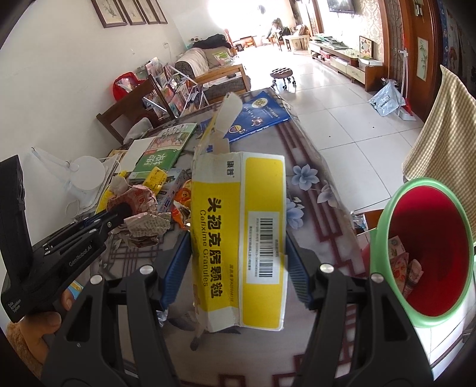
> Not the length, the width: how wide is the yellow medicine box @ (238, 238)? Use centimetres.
5.7
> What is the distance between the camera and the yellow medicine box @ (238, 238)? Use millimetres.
105
